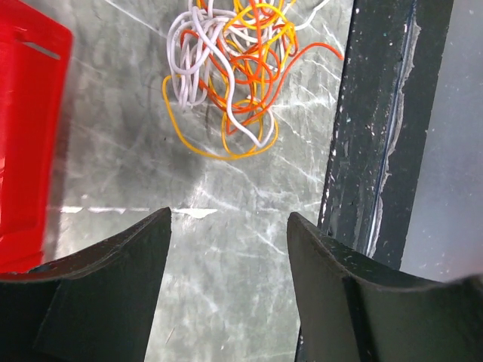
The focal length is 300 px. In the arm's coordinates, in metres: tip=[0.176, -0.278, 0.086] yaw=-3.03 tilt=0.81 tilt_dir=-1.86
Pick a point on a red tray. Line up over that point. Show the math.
Red tray: pixel (35, 44)
Going straight down, the gripper lands at: (193, 191)
Error right in the picture ≈ -0.083 m
Error up in the picture ≈ 0.082 m
Picture right, in the arm's axes = (cos(yaw), sin(yaw)) = (cos(-3.03), sin(-3.03)) = (-0.994, -0.111)
Picture up, in the arm's axes = (-sin(yaw), cos(yaw)) = (0.111, -0.994)
Move = error right × picture right + error up × picture up = -0.083 × (-0.994, -0.111) + 0.082 × (0.111, -0.994) = (0.092, -0.072) m
New position = tip + move = (0.176, -0.278) + (0.092, -0.072) = (0.268, -0.350) m
Length of the move = √(0.092² + (-0.072)²) = 0.117 m
Lined up before moving (within 0.02 m)? 0.117 ≥ 0.02, so no
